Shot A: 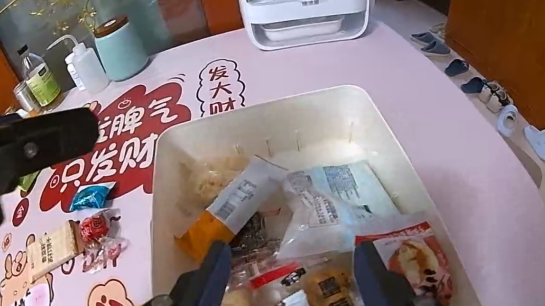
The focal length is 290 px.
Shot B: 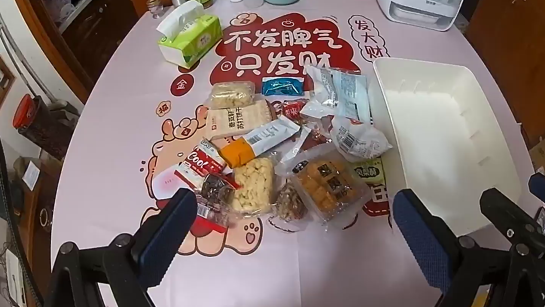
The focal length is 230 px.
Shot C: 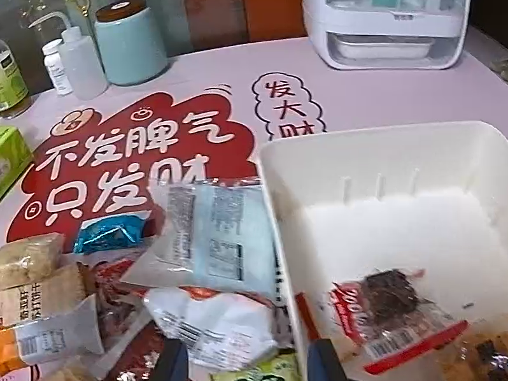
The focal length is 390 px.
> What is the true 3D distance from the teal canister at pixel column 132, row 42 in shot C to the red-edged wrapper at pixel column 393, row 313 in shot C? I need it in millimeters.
~548 millimetres
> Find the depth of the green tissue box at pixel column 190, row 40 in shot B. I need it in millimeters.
It's roughly 449 millimetres from the lens.
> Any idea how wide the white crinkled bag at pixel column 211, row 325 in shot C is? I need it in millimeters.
About 48 millimetres across.
